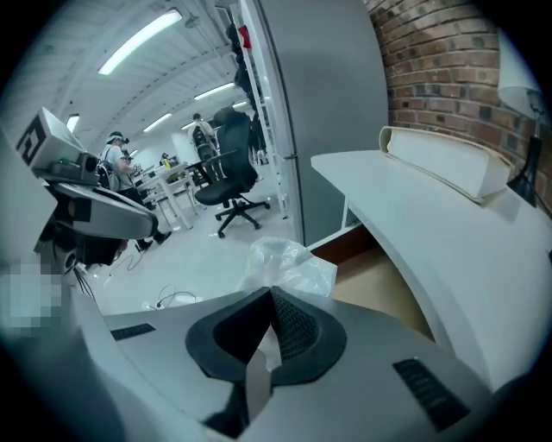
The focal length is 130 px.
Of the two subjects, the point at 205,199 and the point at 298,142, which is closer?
the point at 298,142

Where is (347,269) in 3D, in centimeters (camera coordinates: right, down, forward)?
(17.2, 11.2, 27.1)

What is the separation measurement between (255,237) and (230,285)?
48.3cm

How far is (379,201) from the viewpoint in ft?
0.27

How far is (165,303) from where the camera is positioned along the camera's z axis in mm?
762

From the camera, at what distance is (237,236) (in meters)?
1.28

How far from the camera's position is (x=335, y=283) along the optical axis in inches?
10.53

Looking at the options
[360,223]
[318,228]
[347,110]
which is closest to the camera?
[360,223]

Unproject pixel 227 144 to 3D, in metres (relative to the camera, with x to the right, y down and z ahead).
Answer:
(-0.466, -0.781, 1.174)

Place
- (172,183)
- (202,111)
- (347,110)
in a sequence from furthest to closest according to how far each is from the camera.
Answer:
1. (202,111)
2. (172,183)
3. (347,110)

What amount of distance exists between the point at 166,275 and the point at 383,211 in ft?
4.94

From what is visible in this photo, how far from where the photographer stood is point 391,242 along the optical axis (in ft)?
0.19

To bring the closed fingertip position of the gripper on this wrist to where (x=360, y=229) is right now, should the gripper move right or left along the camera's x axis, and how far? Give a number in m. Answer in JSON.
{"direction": "right", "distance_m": 0.177}

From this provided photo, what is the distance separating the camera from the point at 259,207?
1627mm

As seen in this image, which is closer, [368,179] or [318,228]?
[368,179]

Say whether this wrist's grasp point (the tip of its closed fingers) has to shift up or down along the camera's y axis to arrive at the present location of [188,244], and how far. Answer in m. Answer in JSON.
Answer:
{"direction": "down", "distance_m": 0.205}

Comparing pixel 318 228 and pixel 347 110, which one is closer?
pixel 347 110

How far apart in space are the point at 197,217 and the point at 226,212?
630mm

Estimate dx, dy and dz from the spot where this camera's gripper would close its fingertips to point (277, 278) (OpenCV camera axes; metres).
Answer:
(0.011, 0.001, 0.013)

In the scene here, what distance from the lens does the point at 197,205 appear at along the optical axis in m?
2.13

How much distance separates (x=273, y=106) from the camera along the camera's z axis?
1.347ft

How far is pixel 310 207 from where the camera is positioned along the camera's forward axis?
0.67 m

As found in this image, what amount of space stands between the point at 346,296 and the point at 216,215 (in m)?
1.57

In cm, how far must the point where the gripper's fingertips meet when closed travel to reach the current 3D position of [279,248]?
3.9

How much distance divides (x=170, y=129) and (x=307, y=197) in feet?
18.29

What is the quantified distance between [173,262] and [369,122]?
1.81 m

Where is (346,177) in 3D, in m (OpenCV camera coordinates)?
(0.077, -0.047, 0.123)
